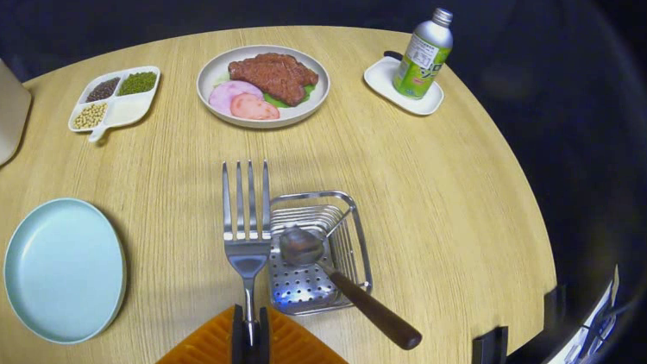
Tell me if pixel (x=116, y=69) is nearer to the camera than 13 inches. No.
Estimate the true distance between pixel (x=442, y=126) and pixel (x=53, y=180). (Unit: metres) 0.643
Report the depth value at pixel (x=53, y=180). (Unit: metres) 0.290
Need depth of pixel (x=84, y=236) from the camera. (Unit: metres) 0.250
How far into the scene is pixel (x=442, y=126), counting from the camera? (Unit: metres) 0.440
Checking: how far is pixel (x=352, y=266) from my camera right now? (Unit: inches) 11.4
